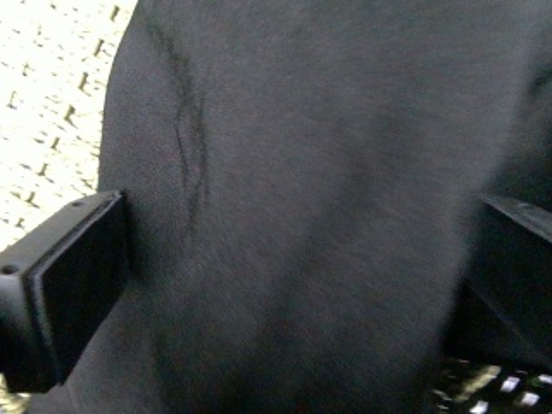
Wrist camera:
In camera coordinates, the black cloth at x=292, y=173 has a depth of 0.108 meters.
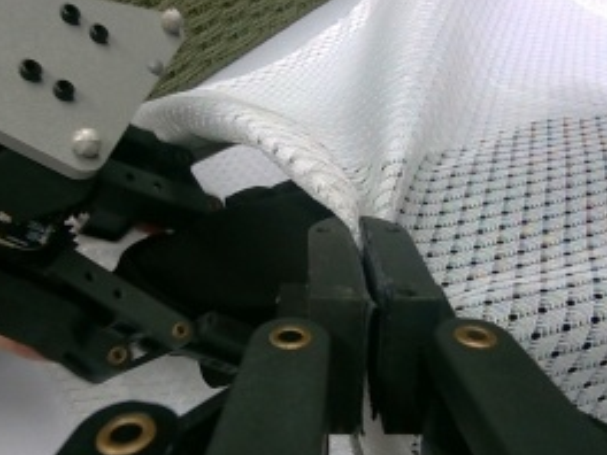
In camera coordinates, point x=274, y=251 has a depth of 0.167 meters.
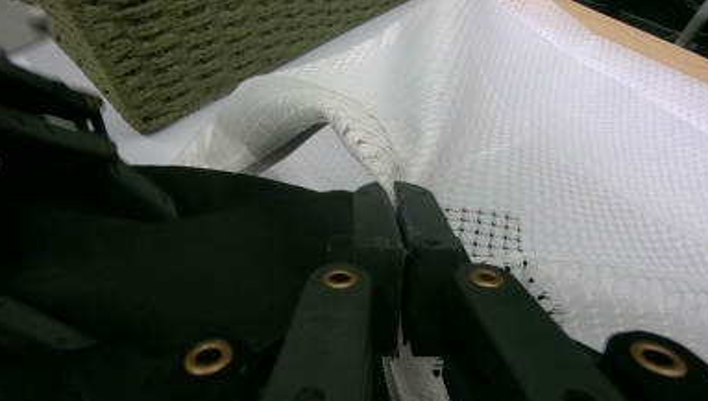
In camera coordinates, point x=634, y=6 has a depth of 1.564 meters.
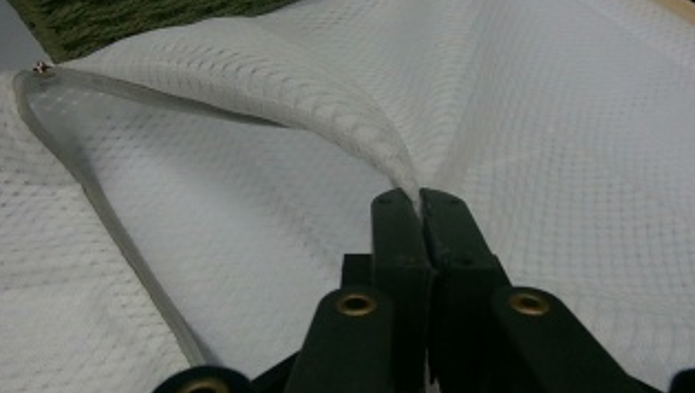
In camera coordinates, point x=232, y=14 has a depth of 0.314 meters.
